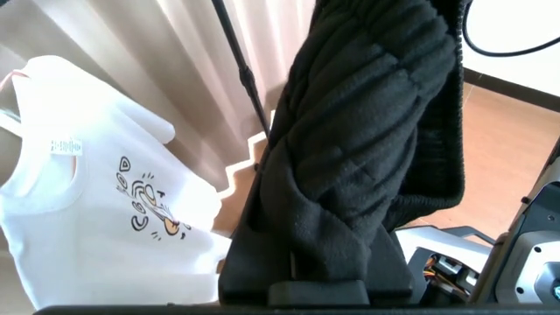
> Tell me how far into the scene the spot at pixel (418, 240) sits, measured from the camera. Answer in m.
0.963 m
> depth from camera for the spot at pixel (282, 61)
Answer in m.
1.346 m
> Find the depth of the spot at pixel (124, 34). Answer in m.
0.684 m
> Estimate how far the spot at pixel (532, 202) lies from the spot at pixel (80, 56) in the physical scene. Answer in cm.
83.5 cm
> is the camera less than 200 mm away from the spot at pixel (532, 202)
no
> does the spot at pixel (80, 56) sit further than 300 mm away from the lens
yes
